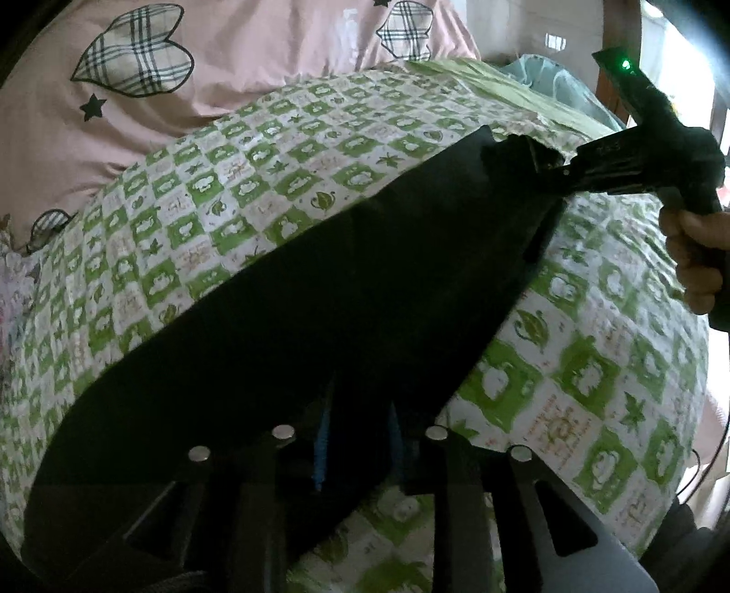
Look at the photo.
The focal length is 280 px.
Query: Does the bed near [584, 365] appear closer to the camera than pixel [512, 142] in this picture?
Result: Yes.
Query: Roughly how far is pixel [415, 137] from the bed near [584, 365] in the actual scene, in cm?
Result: 28.0cm.
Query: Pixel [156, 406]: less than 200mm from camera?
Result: Yes.
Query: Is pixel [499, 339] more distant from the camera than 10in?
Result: No.
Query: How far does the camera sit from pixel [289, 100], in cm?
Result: 35.5cm.
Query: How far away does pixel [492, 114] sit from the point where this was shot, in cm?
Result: 31.6cm.
